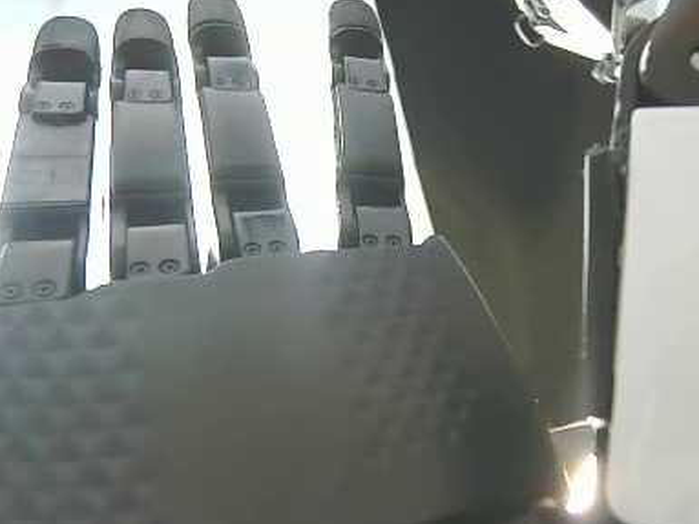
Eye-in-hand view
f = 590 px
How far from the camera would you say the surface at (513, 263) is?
about 1056 mm

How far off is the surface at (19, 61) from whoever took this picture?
about 391 mm

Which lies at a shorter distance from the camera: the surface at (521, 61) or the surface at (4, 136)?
the surface at (4, 136)

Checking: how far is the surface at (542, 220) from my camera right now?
about 1036 mm

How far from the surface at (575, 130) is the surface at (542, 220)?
about 169 mm

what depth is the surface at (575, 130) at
about 1006 mm

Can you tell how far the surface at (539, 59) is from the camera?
about 969 mm

